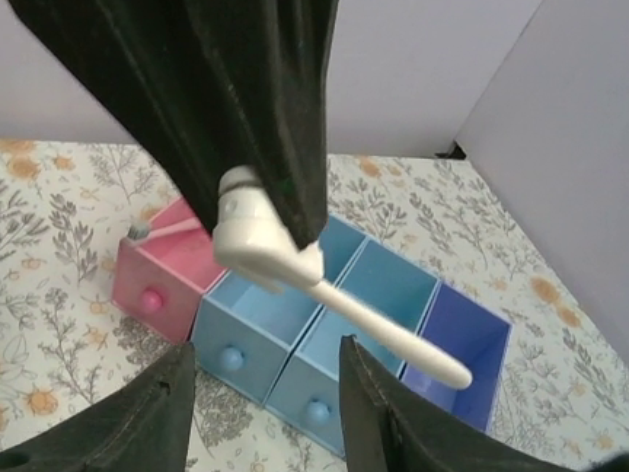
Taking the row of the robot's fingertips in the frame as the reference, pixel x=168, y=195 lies above it.
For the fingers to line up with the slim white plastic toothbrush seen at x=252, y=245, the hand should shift 3 mm left.
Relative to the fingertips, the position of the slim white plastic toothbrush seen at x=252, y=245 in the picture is higher.
